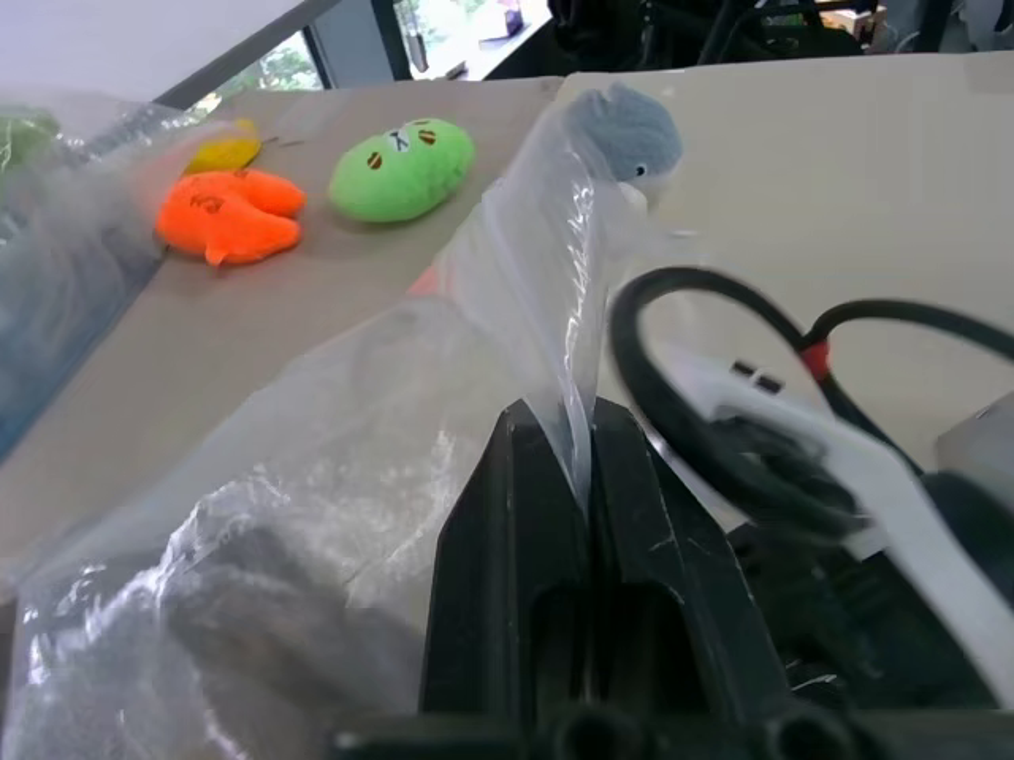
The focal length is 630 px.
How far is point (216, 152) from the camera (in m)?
0.470
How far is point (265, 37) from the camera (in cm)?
91.3
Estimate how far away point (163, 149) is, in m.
0.420
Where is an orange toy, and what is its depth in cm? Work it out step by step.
Pixel: (224, 217)
Endpoints: (157, 221), (293, 214)
Span in pixels = √((293 - 157)² + (221 - 214)²) = 136 px
Physical span ≈ 8.8 cm
Depth = focal length × physical span / span in pixels = 630 × 8.8 / 136 = 40.8 cm
